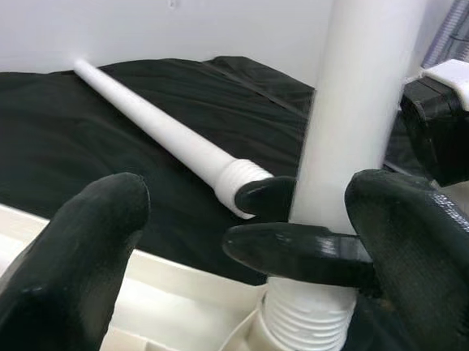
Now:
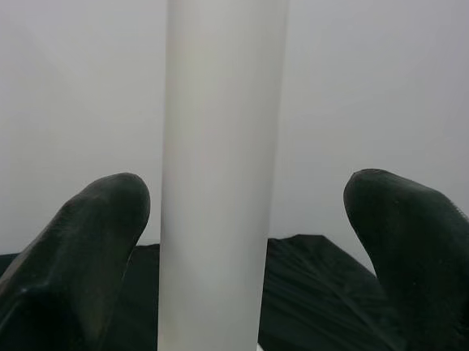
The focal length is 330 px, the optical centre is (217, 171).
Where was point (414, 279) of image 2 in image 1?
on the gripper
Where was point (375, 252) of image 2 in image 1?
on the gripper
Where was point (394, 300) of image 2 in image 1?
on the gripper
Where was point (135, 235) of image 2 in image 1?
on the gripper
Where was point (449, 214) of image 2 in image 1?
on the gripper
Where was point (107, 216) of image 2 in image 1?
on the gripper
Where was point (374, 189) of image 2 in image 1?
on the gripper
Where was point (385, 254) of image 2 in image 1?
on the gripper
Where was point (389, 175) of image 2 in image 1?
on the gripper
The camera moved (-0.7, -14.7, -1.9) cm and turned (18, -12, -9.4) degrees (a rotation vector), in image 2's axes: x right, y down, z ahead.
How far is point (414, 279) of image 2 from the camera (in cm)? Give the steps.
Match in image 1: it moves with the camera, so can't triangulate
Depth ≈ 7.0 cm
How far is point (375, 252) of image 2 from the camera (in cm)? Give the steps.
Match in image 1: it moves with the camera, so can't triangulate
Depth ≈ 8.4 cm
